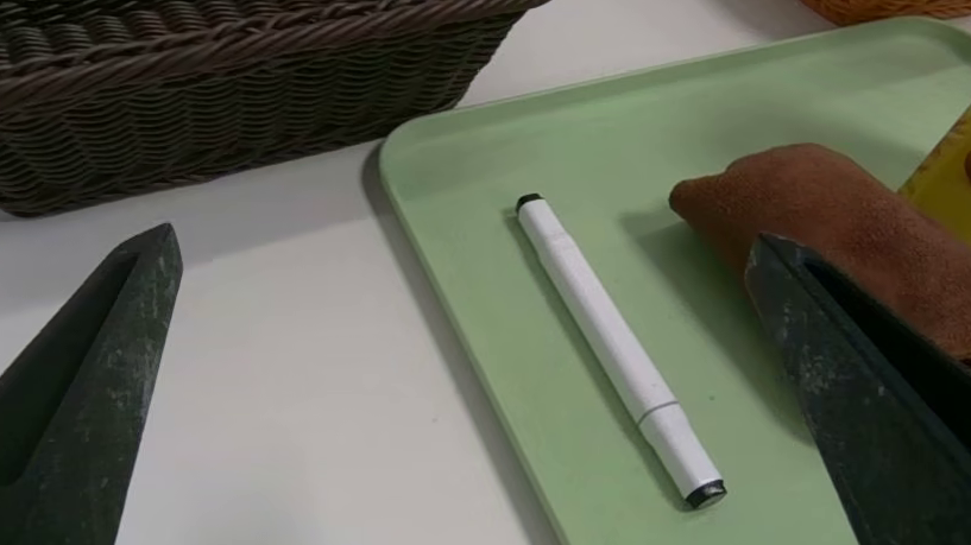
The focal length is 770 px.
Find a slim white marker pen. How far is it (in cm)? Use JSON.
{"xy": [648, 399], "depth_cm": 28.7}
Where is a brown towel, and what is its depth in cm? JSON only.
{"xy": [790, 191], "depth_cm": 30.5}
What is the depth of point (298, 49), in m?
0.28
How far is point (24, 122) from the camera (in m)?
0.28
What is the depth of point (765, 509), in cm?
27.8
